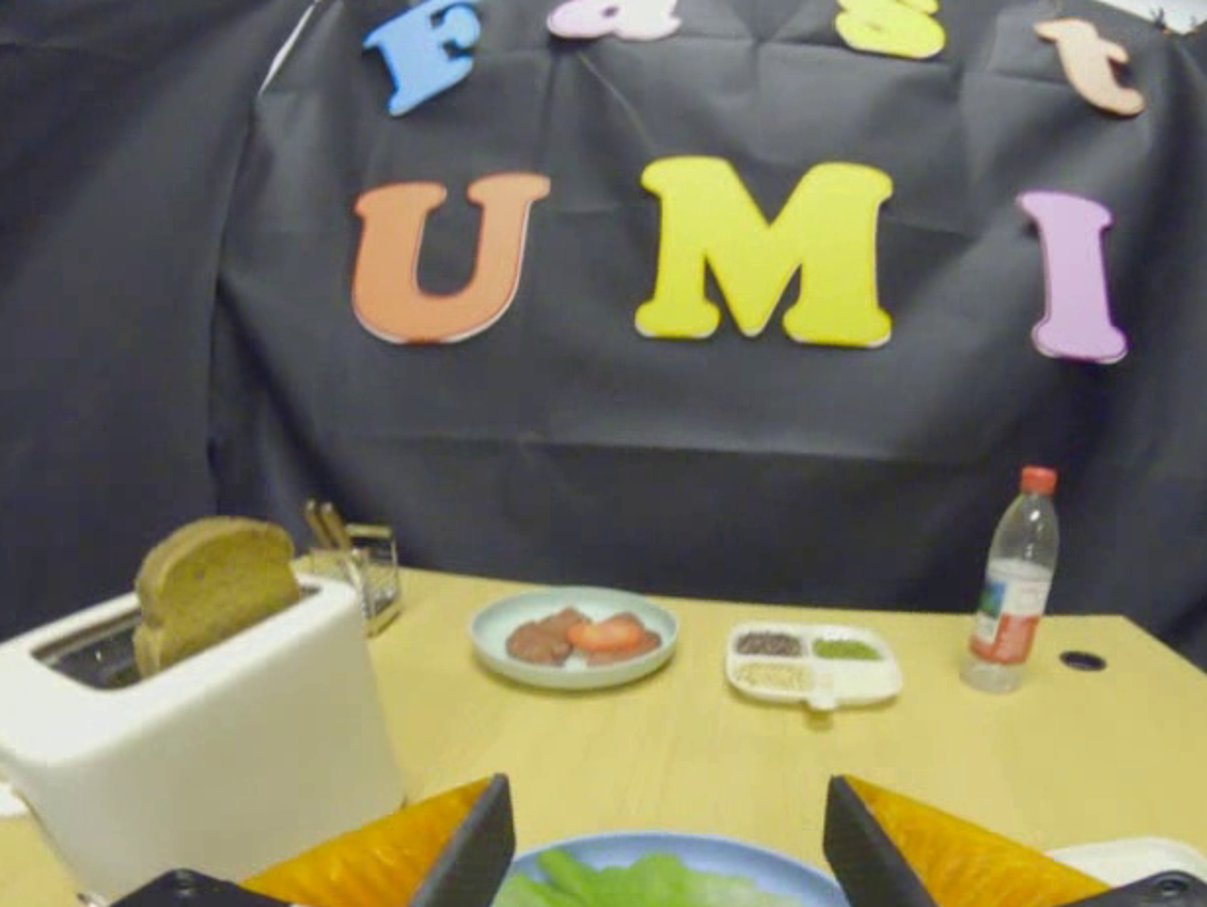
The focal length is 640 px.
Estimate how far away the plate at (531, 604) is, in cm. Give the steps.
Real size ~ 21.4 cm
Opposite edges: (470, 638), (677, 638)
Apparent size = 677 - 470 = 207 px
Depth = focal length * real size / apparent size = 640 * 21.4 / 207 = 66.2 cm
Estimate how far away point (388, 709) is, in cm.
47.3
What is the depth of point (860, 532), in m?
0.90
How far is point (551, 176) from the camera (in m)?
0.84
